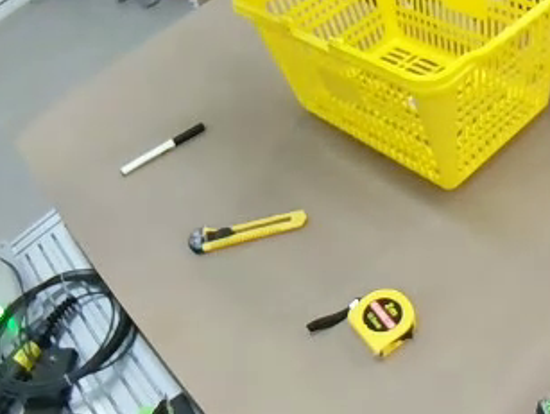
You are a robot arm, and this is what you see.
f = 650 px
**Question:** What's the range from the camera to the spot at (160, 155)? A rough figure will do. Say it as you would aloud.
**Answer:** nine hundred twenty-three millimetres

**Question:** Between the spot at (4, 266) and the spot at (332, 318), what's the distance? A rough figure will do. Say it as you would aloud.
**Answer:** six hundred fifty-nine millimetres

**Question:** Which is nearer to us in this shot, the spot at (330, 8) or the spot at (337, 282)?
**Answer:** the spot at (337, 282)

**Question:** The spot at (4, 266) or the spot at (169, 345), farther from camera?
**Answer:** the spot at (4, 266)

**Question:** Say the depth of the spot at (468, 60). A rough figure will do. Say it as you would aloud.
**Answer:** five hundred fifty-two millimetres

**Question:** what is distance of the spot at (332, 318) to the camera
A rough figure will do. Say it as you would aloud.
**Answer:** six hundred thirty-nine millimetres

